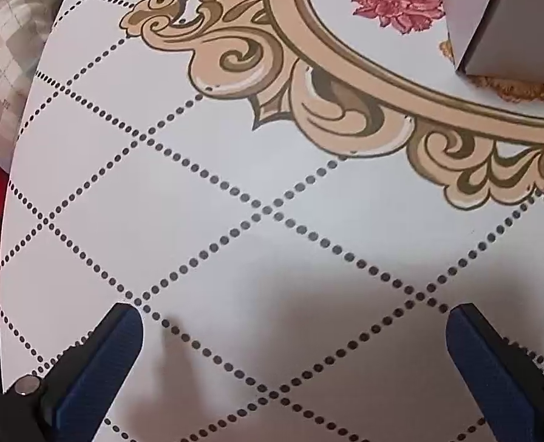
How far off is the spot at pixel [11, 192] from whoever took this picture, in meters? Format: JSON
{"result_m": 0.160}
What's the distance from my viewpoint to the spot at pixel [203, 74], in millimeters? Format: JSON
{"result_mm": 150}
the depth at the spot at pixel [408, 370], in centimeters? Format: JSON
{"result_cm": 11.9}
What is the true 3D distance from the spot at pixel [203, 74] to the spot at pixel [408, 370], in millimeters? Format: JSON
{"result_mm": 143}
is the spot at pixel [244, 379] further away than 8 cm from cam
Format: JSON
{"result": true}
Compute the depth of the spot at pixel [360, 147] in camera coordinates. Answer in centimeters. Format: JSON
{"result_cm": 13.4}
